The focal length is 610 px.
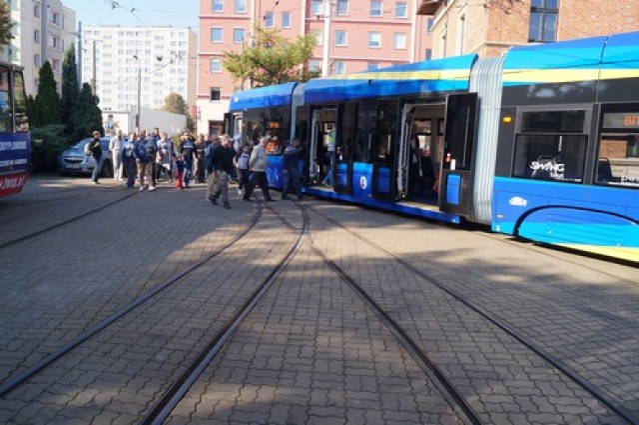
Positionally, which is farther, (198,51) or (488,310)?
(198,51)

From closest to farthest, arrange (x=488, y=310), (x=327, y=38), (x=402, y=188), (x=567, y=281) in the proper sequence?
(x=488, y=310)
(x=567, y=281)
(x=402, y=188)
(x=327, y=38)

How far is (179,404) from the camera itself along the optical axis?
3953 millimetres

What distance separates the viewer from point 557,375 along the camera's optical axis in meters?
4.77

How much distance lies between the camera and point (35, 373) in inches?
172

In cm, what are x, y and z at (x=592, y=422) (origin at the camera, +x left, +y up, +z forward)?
(-175, -134, 394)

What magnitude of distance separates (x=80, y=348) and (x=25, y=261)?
149 inches

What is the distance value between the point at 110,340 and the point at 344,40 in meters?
63.4

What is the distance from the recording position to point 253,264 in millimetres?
8484

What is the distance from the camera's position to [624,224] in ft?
29.7

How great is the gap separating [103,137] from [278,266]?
2058 cm

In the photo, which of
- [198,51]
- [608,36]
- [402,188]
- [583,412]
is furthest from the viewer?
[198,51]

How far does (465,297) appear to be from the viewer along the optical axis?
7121 mm

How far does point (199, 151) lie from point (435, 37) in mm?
19642

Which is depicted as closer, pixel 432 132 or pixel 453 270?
pixel 453 270

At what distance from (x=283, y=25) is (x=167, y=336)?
63392 mm

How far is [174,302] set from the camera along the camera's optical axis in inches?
252

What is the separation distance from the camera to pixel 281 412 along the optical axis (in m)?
3.90

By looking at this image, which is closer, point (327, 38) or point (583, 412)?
point (583, 412)

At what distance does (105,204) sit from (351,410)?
39.7ft

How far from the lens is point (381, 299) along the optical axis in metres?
6.84

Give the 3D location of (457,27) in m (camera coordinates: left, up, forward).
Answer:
(-6.63, 8.86, 29.48)

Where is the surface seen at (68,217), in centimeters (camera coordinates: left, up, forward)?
(506, -10, 1239)
